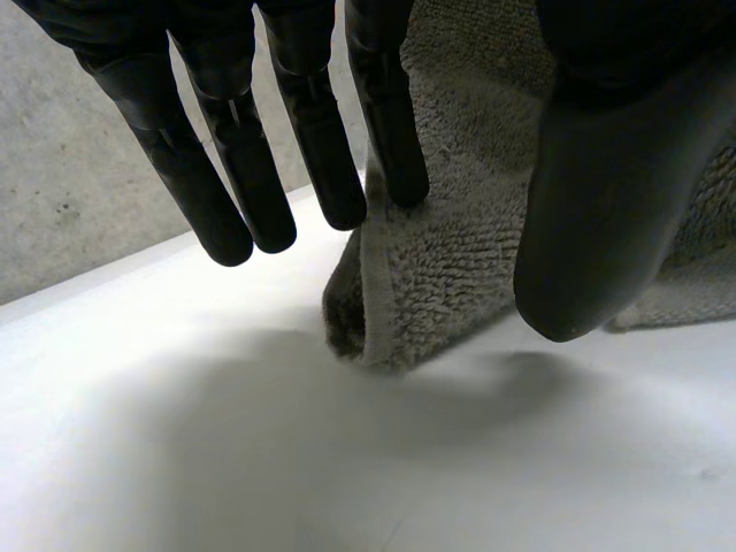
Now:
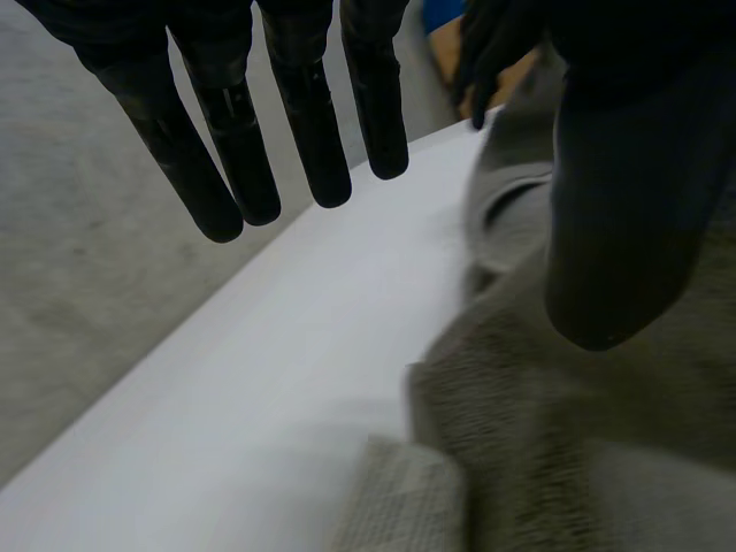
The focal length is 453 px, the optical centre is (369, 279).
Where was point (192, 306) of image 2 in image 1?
[51, 278]
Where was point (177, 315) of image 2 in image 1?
[24, 284]
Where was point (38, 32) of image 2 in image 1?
out of view
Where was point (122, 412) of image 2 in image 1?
out of view
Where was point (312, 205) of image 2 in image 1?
hidden
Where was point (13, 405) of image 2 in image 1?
out of view
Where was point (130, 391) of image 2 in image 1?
out of view
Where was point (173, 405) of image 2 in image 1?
out of view
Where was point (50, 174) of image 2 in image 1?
out of view
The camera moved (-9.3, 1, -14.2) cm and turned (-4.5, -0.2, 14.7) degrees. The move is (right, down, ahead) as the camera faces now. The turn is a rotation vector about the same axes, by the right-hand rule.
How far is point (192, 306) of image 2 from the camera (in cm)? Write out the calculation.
Same point in image 1: (51, 278)
Lens distortion: small
Corrected for the turn = (51, 278) rotated by (4.5, 0.2, -14.7) degrees = (60, 323)
Parallax in x = 60 - 192 = -132 px
Pixels from centre = 60 - 369 = -309 px
Depth = (focal length * move right - pixels from centre * move ahead) / parallax = (453 * (-9.3) - (-309) * (-14.2)) / (-132) = (-4212.9 - 4387.8) / (-132) = -8600.7 / (-132) = 65.2 cm
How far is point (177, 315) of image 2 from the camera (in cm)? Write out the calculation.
Same point in image 1: (24, 284)
Lens distortion: small
Corrected for the turn = (24, 284) rotated by (4.5, 0.2, -14.7) degrees = (36, 335)
Parallax in x = 36 - 177 = -141 px
Pixels from centre = 36 - 369 = -333 px
Depth = (focal length * move right - pixels from centre * move ahead) / parallax = (453 * (-9.3) - (-333) * (-14.2)) / (-141) = (-4212.9 - 4728.6) / (-141) = -8941.5 / (-141) = 63.4 cm
